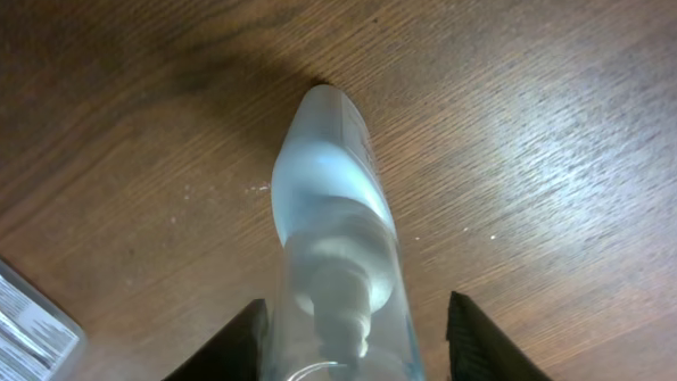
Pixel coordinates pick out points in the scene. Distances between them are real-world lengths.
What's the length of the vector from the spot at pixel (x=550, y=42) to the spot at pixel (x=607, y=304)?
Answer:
about 7.1 inches
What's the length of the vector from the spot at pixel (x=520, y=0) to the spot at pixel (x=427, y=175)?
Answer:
about 3.7 inches
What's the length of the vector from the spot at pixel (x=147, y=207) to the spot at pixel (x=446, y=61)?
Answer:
about 7.0 inches
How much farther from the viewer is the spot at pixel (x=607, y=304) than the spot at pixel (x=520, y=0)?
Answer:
about 3.1 inches
